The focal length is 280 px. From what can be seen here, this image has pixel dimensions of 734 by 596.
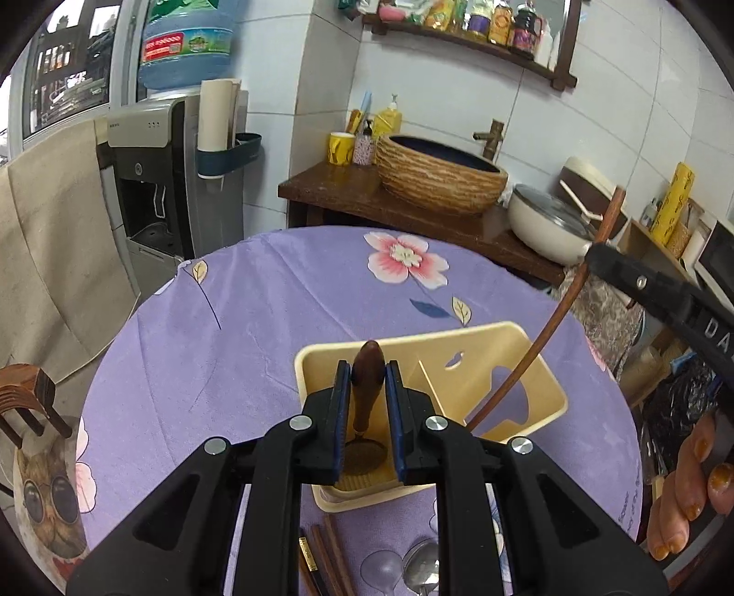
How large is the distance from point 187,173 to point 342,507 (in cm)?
69.6

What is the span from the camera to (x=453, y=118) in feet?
2.741

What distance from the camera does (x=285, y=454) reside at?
6.1cm

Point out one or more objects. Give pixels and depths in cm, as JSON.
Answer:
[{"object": "cream plastic two-compartment caddy", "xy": [544, 391], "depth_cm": 14.3}, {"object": "wooden-handled spoon", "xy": [365, 394], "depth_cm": 11.6}]

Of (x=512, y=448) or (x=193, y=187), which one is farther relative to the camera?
(x=193, y=187)

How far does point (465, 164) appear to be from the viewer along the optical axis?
2.746 feet

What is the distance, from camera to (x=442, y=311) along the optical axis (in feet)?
1.318

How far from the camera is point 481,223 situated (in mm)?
704

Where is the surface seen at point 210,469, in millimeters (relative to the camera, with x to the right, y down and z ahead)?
(-38, 42, 52)

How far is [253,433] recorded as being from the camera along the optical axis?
8.87 inches

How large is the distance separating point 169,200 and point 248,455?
2.283 ft

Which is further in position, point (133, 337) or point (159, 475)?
point (133, 337)

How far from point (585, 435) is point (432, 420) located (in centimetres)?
35.4

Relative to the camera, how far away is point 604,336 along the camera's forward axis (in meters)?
0.646

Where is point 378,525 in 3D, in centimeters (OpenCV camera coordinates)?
(1.0, 19.5, 18.2)

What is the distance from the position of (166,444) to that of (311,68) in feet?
2.755

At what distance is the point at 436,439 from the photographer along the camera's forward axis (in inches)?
2.74
